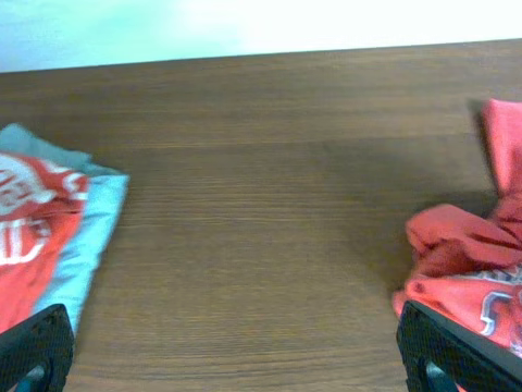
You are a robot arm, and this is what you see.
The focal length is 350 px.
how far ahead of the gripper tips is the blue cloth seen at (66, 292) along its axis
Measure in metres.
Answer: 0.205m.
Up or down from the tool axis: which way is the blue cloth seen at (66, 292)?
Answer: Down.
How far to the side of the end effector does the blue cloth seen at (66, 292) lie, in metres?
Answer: 0.174m left.
